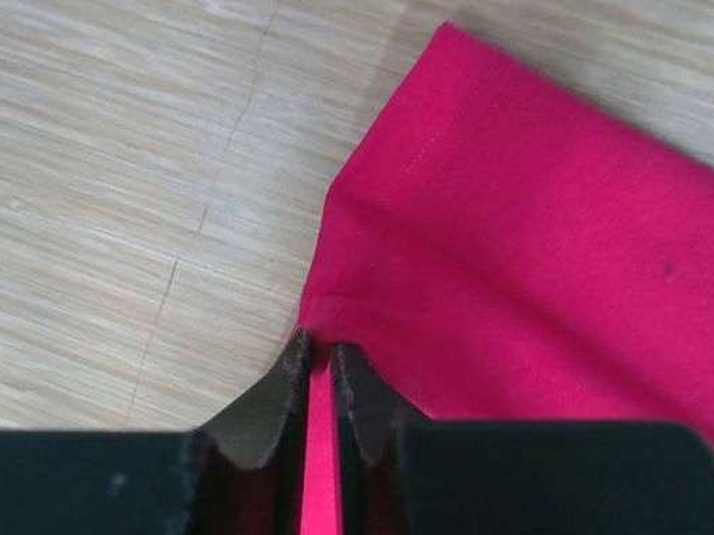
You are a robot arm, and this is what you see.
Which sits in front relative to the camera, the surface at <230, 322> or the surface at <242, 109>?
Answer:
surface at <242, 109>
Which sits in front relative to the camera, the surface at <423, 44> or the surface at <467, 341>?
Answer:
surface at <423, 44>
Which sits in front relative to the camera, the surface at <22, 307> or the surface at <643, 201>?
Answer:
surface at <643, 201>
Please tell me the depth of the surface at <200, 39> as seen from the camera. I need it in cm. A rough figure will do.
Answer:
15
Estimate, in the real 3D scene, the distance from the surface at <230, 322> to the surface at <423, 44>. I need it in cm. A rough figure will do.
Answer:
11
